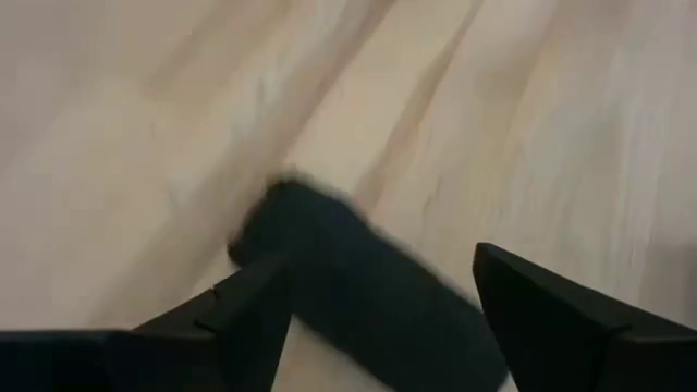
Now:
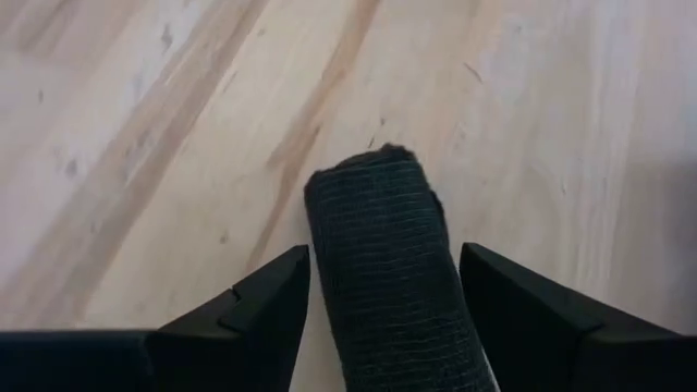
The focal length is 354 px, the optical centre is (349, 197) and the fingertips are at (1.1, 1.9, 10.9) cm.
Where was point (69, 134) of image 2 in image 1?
[171, 166]
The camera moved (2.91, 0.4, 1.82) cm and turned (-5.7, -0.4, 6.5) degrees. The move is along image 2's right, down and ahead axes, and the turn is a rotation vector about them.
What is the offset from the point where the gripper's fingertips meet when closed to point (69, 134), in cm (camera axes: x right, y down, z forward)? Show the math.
Same point in image 1: (171, 166)
Lens distortion: small
Without the rotation = (171, 166) rotated by (5.7, 0.4, -6.5) degrees = (168, 151)
Parallax in x = 168 − 69 = 99 px
Pixels from centre = 168 − 349 = -181 px
Depth = (focal length × move right − pixels from centre × move ahead) ÷ parallax = (354 × 2.91 − (-181) × 1.82) ÷ 99 = (1030.14 − (-329.42)) ÷ 99 = 1359.56 ÷ 99 = 13.7 cm
Right of the camera ≈ -11.0 cm
Down from the camera ≈ -2.5 cm
From the fingertips = (right, down, depth) − fingertips = (-11.0, -2.5, 13.7) − (1.1, 1.9, 10.9) = (-12.1, -4.4, 2.8) cm
Would the fingertips close on that exact spot? no
